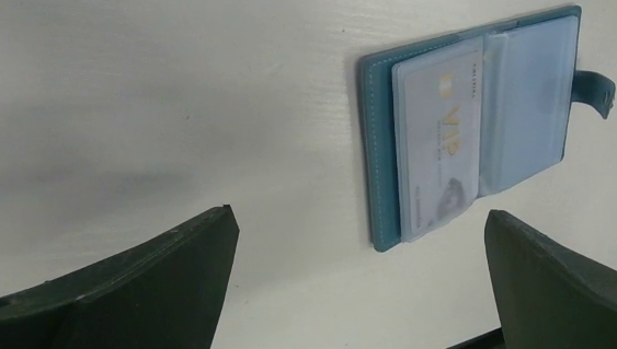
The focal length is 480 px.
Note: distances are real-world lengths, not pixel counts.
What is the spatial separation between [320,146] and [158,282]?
122 millimetres

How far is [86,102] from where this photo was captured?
0.541 feet

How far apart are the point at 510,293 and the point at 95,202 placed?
0.141 metres

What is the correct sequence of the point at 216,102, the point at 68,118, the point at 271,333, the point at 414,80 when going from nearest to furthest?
the point at 68,118 → the point at 216,102 → the point at 414,80 → the point at 271,333

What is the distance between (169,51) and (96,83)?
2.5cm

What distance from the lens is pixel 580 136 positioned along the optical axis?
0.318m

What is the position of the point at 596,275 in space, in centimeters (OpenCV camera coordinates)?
(5.5, 2.0, 8.5)

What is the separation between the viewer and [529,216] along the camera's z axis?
0.322 meters

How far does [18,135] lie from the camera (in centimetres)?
16.0

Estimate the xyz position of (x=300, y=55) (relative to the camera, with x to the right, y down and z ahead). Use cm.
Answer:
(-0.3, -4.8, 19.4)

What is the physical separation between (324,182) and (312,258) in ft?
0.134

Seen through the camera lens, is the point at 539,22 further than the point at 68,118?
Yes

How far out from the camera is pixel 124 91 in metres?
0.169

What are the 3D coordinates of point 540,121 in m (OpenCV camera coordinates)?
(0.141, -0.032, 0.270)

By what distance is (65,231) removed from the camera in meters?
0.177

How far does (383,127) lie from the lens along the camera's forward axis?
219 mm

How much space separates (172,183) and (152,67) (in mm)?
44

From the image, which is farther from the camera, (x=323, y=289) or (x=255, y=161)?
(x=323, y=289)

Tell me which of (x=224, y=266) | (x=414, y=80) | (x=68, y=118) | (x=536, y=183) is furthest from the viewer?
(x=536, y=183)

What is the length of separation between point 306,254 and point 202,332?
11.0 cm

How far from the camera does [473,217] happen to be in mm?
290

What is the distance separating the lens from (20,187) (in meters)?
0.165

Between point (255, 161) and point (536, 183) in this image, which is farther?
point (536, 183)
